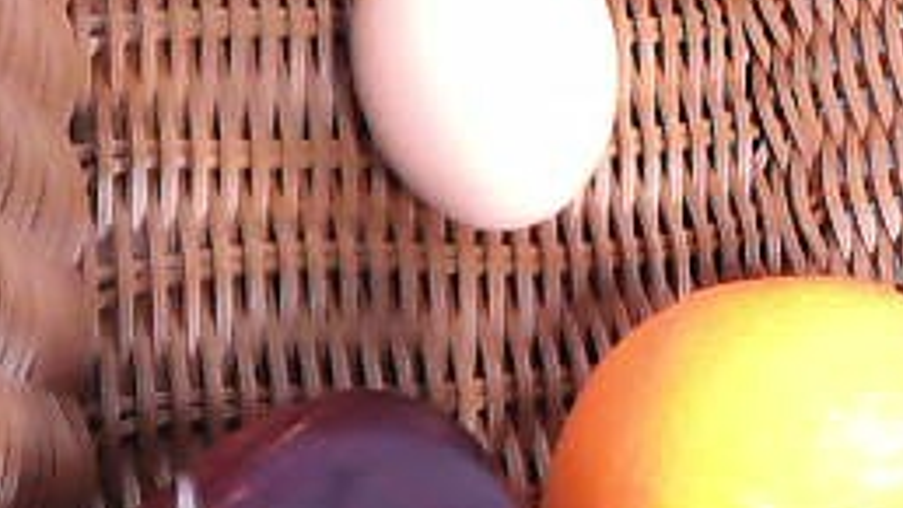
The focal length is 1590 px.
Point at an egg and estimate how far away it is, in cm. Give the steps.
Location: (481, 50)
Edges: (351, 57), (617, 57)
Size in the image = 617 - 351 = 266 px
Physical size ≈ 4.4 cm
Distance from the camera = focal length × physical size / size in the image = 1590 × 4.4 / 266 = 26.3 cm
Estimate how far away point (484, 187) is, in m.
0.26
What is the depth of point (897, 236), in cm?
28.8
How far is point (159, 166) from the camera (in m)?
0.26
